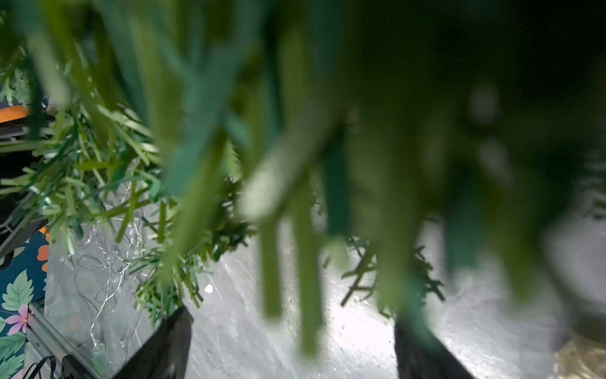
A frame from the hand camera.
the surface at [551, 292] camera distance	0.173 m.
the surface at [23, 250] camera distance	0.565 m.
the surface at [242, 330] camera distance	0.285 m.
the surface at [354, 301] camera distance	0.229 m.
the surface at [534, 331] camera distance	0.177 m.
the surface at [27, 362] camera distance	0.589 m.
